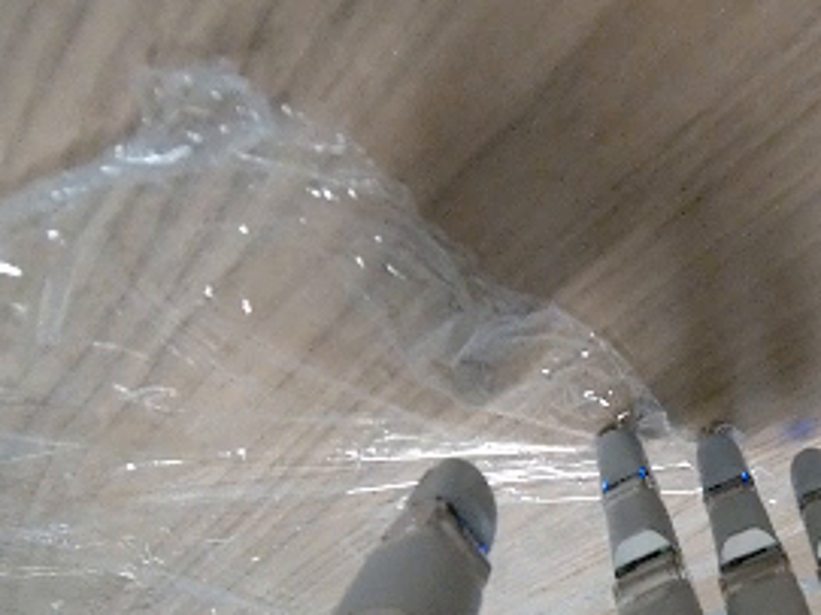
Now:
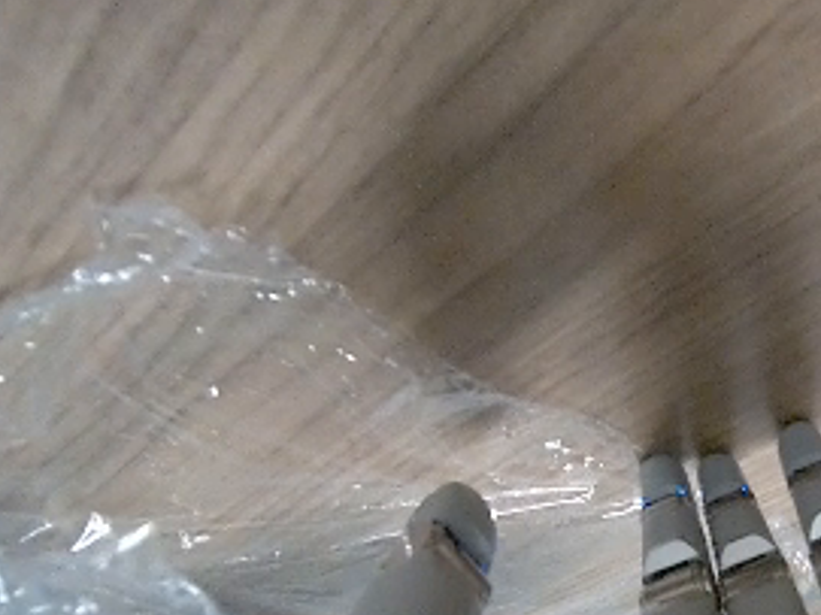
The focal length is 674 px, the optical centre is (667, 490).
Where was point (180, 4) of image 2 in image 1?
out of view
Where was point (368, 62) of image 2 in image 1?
out of view
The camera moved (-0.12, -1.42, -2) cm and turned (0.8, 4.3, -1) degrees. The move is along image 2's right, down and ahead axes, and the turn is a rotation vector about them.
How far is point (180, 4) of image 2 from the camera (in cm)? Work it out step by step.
Match in image 1: out of view, so can't triangulate
Estimated depth ≈ 8.6 cm
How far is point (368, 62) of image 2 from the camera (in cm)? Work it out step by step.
Match in image 1: out of view, so can't triangulate
Estimated depth ≈ 9.5 cm
